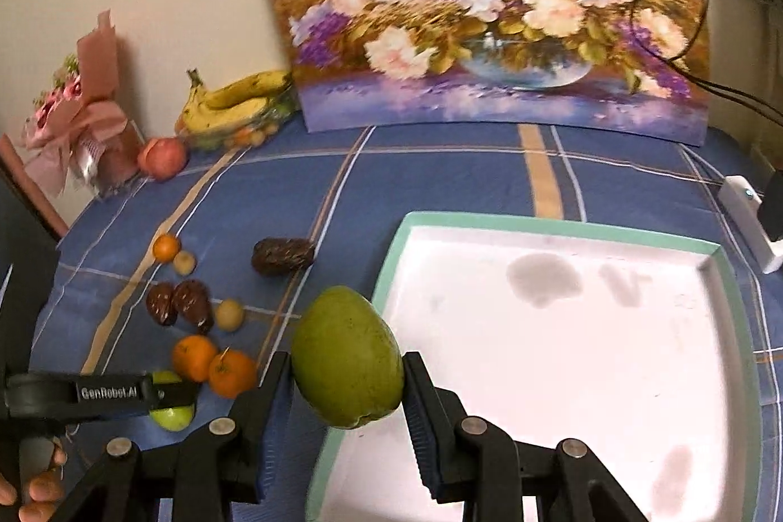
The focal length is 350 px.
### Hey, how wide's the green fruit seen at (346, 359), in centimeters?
3.5 centimeters, roughly.

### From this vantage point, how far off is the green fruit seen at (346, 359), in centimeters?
10.2 centimeters.

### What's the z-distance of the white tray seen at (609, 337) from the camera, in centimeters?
About 18.4 centimeters.

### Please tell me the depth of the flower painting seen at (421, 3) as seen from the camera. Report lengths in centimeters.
I'd estimate 31.1 centimeters.

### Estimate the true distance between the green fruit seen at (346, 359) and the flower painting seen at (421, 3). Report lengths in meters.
Estimated: 0.414 meters.

